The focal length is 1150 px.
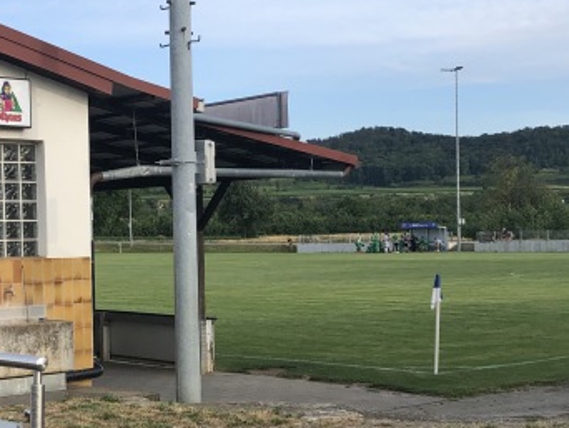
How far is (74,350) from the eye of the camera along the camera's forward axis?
13194 mm

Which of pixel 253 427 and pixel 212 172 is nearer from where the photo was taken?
pixel 253 427

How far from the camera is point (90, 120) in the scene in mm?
15623

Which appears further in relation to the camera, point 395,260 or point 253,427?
point 395,260

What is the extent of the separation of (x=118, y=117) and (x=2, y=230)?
9.66ft

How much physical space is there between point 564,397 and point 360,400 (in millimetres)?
2182

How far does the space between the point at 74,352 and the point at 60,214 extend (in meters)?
1.61

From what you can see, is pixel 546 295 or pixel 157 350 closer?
pixel 157 350

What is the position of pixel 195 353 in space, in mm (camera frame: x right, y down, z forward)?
(-918, 1443, 11816)

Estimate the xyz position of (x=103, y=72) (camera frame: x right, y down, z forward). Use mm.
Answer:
(-2061, -1616, 13137)

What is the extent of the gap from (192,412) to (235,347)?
809 centimetres

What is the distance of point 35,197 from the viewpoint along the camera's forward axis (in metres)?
13.3

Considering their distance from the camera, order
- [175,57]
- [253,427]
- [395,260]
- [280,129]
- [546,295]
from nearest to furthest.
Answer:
[253,427], [175,57], [280,129], [546,295], [395,260]

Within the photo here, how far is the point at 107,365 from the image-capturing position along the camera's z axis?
16487 millimetres

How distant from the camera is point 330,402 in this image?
12278 millimetres

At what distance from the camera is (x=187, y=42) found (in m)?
11.6

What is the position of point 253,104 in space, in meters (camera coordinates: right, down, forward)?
(-0.40, -1.42, 15.01)

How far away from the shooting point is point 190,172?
11.8 meters

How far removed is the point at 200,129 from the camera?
14.9m

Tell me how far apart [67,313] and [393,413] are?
4.17 metres

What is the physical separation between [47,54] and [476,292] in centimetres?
2143

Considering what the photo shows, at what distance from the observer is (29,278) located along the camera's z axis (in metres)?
13.0

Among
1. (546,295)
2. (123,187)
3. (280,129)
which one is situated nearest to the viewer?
(280,129)
